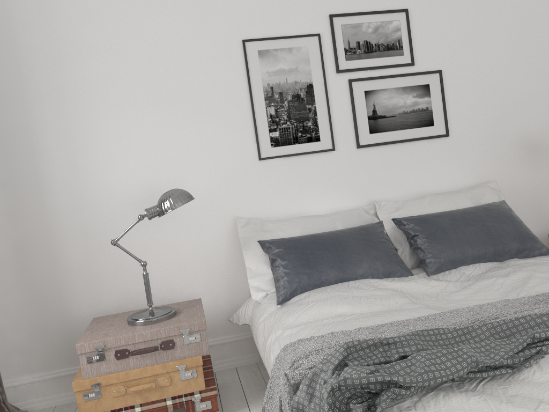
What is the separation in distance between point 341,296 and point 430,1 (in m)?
2.32

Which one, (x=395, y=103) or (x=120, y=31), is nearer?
(x=120, y=31)

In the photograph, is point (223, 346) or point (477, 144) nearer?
point (223, 346)

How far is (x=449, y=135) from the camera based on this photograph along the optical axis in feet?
11.5

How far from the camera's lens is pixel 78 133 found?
3004 millimetres

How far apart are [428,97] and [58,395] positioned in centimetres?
322

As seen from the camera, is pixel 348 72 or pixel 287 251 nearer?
pixel 287 251

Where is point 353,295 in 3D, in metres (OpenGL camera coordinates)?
(0.41, -0.47, -2.49)

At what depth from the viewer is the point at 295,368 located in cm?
175

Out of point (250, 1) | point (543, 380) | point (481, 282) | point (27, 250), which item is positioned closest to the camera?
point (543, 380)

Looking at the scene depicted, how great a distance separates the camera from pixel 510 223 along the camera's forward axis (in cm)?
294

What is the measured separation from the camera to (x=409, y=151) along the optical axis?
11.3 ft

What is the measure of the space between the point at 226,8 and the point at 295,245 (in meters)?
1.65

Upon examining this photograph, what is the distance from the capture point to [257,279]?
9.21 ft

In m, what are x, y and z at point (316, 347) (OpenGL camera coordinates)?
(0.16, -0.54, -1.81)

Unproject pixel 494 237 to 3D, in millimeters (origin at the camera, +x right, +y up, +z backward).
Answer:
(1322, -188, -2855)

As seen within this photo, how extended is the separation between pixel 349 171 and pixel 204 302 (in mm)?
1351

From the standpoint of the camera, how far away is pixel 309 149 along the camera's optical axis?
3.30 metres

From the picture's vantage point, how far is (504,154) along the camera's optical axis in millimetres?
3605

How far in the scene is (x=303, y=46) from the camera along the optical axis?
129 inches

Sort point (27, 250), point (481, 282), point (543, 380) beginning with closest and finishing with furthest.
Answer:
point (543, 380), point (481, 282), point (27, 250)

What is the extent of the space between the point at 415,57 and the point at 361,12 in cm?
51

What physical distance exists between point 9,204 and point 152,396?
4.90 feet
